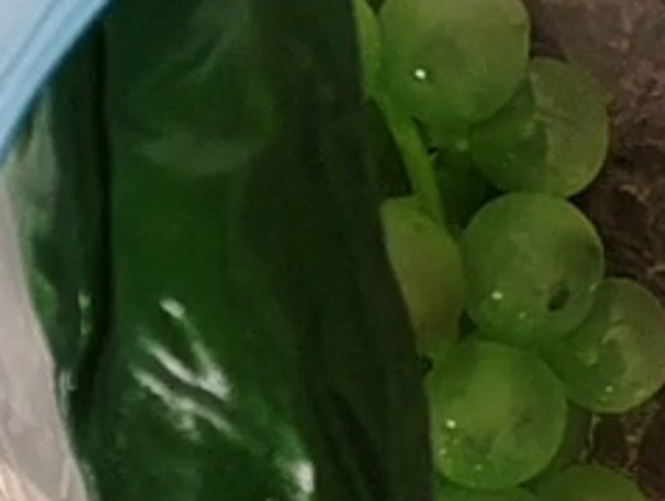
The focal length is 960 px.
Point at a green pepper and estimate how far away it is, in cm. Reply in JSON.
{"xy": [216, 295], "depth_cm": 5.8}
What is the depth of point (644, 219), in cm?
12.5
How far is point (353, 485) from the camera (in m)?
0.06
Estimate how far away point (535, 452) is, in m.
0.11
